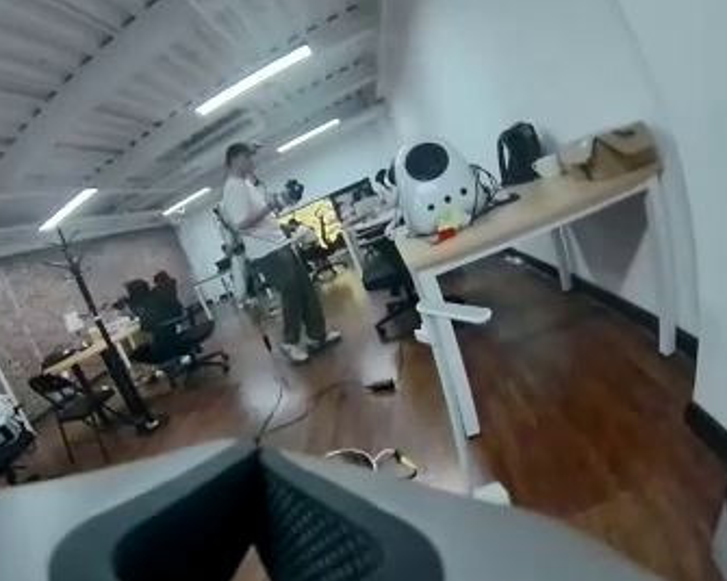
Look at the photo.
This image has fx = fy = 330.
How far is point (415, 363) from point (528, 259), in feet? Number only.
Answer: 5
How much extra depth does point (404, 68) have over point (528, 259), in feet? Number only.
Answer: 2
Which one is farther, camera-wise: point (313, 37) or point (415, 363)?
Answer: point (313, 37)
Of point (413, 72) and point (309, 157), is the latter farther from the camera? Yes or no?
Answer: yes
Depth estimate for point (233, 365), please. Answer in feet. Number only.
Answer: 10
